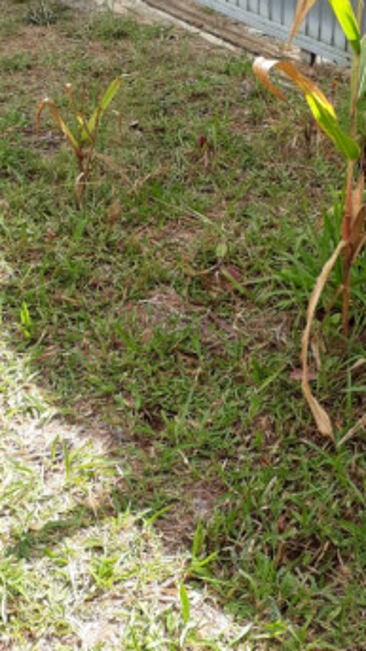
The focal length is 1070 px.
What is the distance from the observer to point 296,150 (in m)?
3.72

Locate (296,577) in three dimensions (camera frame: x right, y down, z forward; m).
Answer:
(0.23, 0.51, 2.15)

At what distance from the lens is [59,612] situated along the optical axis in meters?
2.09

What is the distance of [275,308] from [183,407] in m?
0.45

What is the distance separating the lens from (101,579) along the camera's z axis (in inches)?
84.4

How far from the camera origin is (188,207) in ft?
11.2

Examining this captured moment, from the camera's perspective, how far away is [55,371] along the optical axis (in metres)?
2.77

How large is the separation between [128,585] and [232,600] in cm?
21

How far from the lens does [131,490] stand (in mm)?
2376

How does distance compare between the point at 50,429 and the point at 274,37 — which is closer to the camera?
the point at 50,429

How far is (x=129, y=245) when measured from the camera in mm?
3205

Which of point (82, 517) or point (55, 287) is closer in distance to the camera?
point (82, 517)

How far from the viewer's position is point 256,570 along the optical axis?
217 cm

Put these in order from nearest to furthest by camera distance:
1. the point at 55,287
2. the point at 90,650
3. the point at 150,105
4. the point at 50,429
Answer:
the point at 90,650 < the point at 50,429 < the point at 55,287 < the point at 150,105

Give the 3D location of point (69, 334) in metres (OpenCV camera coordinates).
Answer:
(-0.30, 0.02, 2.88)

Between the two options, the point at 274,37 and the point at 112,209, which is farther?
the point at 274,37

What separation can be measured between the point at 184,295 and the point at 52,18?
2815 millimetres

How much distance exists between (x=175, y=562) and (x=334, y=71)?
278 cm

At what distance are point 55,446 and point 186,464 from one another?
0.32 meters

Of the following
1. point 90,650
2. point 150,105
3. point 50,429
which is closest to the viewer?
point 90,650

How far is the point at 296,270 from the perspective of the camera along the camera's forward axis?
9.48ft

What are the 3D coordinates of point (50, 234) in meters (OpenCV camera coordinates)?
(-0.41, -0.28, 3.30)

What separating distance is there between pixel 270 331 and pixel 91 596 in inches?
37.0
